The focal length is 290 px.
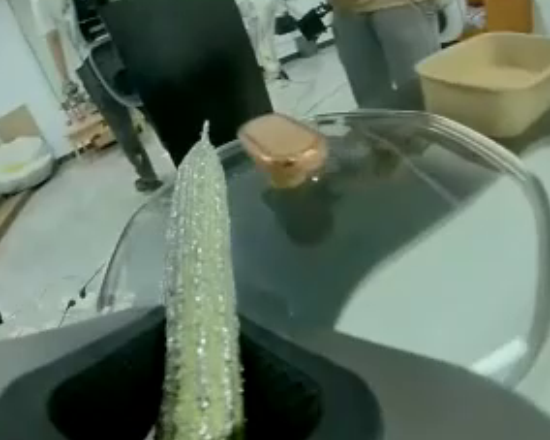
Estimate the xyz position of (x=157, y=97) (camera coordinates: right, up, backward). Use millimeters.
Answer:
(-316, 337, -708)

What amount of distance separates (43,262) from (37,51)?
3.194m

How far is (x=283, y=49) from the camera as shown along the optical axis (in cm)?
365.7

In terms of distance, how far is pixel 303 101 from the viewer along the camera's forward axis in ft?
8.367

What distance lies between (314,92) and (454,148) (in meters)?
2.715

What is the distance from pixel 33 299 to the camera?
4.502 ft

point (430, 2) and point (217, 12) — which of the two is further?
point (430, 2)

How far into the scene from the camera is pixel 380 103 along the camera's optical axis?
34.8cm

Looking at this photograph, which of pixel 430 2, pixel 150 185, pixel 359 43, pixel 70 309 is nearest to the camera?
pixel 430 2

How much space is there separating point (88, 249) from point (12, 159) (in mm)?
2589

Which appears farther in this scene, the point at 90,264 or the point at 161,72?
the point at 90,264

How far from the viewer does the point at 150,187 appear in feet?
6.807

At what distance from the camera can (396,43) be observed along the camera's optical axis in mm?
868

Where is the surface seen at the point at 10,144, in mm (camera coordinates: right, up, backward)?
(-3551, 914, -2794)

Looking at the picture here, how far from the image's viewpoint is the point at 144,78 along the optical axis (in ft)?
2.176

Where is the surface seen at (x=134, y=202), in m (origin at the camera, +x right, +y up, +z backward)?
(-1.040, 0.108, -2.001)

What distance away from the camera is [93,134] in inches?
120.45

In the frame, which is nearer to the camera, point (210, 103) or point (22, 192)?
point (210, 103)

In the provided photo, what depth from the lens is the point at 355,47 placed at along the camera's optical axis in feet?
3.187

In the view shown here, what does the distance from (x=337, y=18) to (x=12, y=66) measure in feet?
13.863

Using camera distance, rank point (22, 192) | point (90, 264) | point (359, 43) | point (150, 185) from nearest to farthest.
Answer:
1. point (359, 43)
2. point (90, 264)
3. point (150, 185)
4. point (22, 192)

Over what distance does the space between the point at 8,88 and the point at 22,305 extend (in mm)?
3356

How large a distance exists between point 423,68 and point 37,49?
15.002ft
